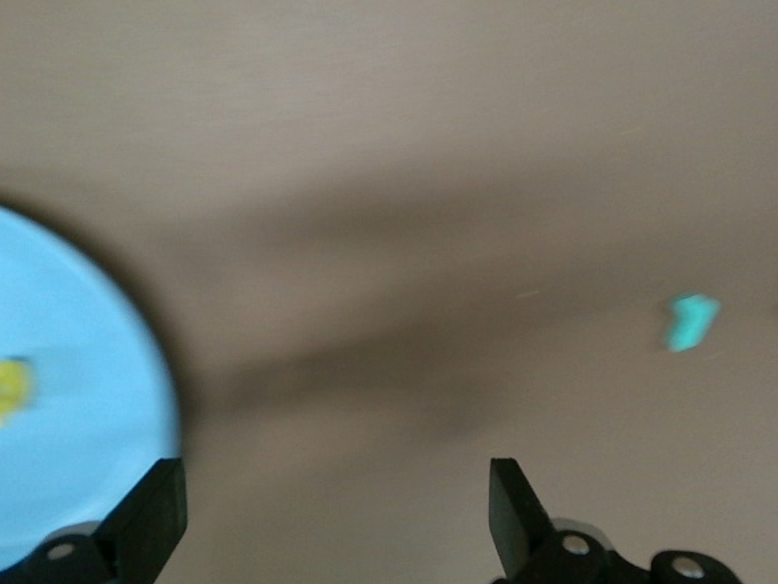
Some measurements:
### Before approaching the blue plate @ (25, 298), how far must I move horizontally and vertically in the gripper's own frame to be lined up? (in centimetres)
14.3cm left, 4.6cm up

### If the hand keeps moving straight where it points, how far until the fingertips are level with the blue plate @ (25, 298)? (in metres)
about 0.066m

